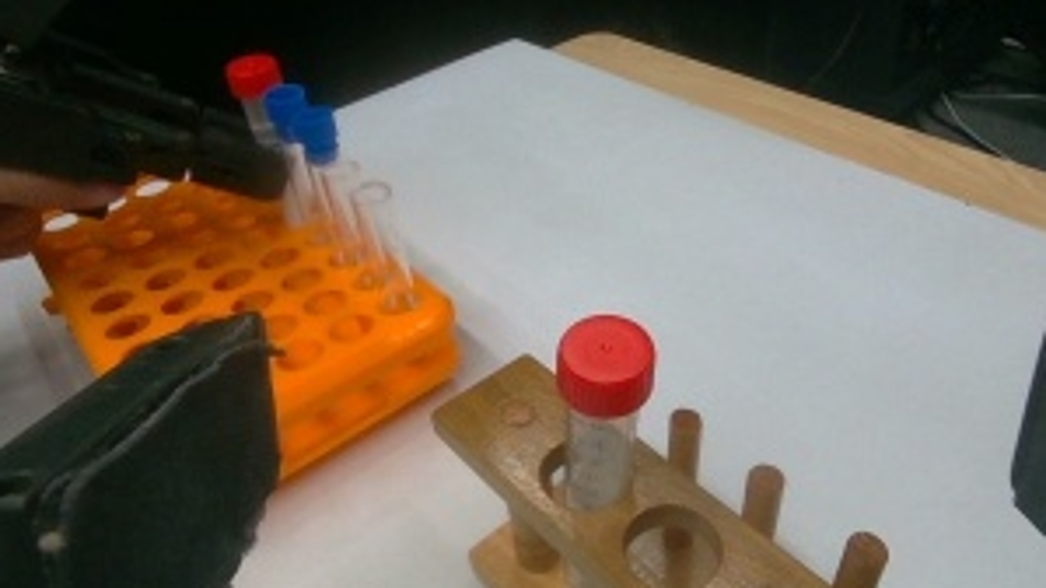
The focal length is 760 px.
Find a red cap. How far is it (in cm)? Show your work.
Location: (606, 351)
Endpoints: (605, 316), (605, 414)
Size in the image = 414 - 316 = 98 px
Real size ~ 2.1 cm
Distance from the camera = focal length * real size / size in the image = 760 * 2.1 / 98 = 16.3 cm
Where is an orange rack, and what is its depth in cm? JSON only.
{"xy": [194, 257], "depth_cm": 34.7}
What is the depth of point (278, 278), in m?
0.329
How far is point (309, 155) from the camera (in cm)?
30.1
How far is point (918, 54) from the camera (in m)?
1.693
